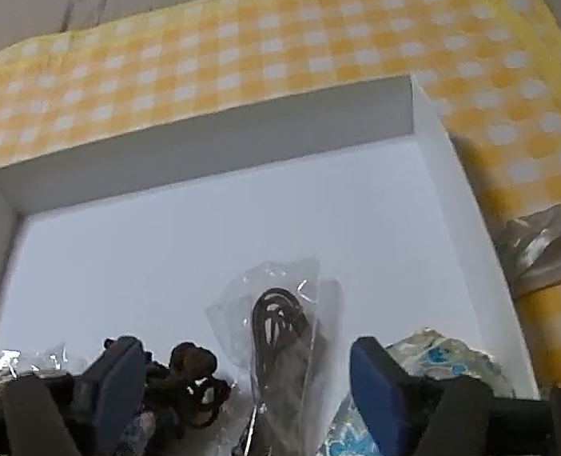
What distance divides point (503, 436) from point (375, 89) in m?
0.323

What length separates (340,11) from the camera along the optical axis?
0.526 m

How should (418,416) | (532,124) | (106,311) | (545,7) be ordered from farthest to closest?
(545,7), (532,124), (106,311), (418,416)

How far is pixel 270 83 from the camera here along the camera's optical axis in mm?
479

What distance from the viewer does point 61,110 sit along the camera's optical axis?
526 millimetres

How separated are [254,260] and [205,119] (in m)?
0.102

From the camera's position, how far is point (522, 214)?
1.131 ft

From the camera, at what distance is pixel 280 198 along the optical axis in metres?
0.391

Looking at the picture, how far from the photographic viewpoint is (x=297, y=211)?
38.1 cm

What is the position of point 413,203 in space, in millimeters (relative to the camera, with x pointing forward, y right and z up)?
(365, 83, 15)

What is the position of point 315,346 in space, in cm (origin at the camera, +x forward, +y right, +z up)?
(31.2, 1.9, -6.3)

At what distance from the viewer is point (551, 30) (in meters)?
0.453

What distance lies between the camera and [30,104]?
0.547 meters

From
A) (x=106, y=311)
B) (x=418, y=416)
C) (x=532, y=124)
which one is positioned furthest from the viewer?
(x=532, y=124)

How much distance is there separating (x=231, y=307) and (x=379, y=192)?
0.397 ft

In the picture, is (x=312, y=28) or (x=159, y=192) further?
(x=312, y=28)

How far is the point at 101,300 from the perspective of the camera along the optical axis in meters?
0.368

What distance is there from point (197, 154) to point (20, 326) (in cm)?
17.0

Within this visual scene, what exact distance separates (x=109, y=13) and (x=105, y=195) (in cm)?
31.1

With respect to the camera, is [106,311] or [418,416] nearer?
[418,416]

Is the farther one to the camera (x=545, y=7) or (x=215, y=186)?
(x=545, y=7)

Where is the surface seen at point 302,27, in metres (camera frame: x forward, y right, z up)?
(0.521, 0.021, 0.182)

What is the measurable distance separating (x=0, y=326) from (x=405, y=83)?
0.317m
